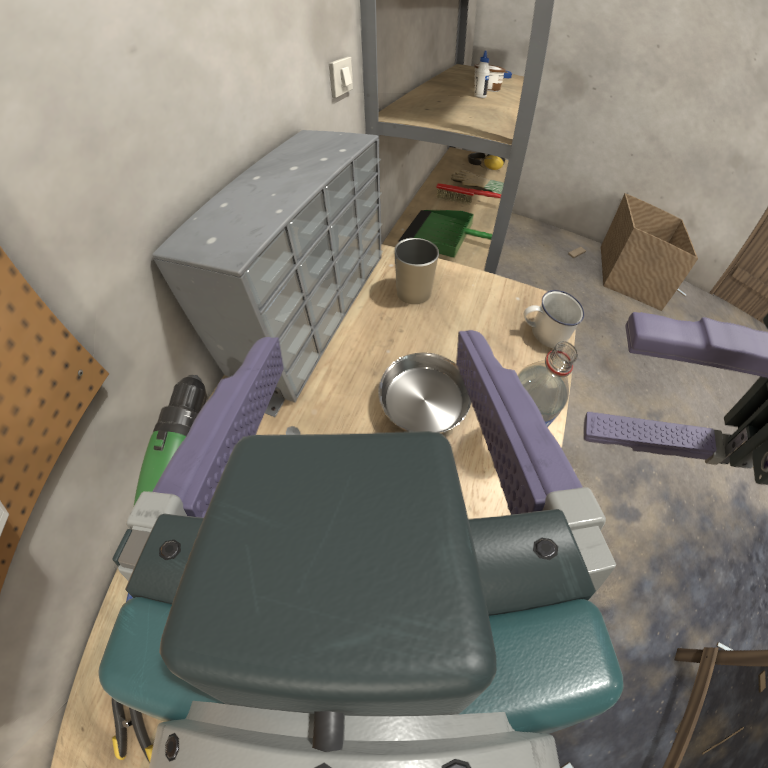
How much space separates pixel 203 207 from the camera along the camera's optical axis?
0.45 m

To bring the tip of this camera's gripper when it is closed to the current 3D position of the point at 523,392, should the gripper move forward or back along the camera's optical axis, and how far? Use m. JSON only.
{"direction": "back", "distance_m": 0.051}

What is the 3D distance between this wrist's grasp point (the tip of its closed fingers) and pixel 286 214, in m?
0.34

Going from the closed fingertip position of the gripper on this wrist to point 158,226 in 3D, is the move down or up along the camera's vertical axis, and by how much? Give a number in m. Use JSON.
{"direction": "up", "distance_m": 0.193}

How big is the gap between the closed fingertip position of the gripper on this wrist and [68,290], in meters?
0.38

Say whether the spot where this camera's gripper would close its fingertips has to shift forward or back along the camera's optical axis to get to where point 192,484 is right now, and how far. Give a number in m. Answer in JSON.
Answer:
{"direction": "back", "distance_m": 0.083}

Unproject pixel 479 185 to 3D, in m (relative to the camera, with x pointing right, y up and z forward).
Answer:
(0.430, 0.895, 1.469)

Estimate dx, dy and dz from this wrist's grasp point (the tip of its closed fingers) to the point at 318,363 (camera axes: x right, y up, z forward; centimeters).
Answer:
(-11.2, 2.2, 49.8)

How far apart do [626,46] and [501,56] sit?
0.75 metres

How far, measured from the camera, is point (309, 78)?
533 millimetres

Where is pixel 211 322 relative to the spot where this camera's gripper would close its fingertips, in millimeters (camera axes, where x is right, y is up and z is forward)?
(-242, 73, 324)

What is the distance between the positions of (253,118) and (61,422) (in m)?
0.52

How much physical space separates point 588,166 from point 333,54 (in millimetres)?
2034

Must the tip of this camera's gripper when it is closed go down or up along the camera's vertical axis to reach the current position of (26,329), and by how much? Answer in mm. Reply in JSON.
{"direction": "up", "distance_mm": 39}

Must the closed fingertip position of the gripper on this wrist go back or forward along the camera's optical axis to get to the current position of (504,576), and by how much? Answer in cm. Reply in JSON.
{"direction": "back", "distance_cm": 11.6}

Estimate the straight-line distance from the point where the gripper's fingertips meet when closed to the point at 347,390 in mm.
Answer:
472

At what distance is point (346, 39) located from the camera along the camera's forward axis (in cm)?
55.9

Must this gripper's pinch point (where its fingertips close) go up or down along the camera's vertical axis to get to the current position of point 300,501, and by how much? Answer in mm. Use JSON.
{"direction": "down", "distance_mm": 29}

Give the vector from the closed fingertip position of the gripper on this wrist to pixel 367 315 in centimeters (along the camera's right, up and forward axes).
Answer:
(-2.6, 11.9, 55.4)

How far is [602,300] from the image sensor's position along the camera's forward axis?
1945 millimetres
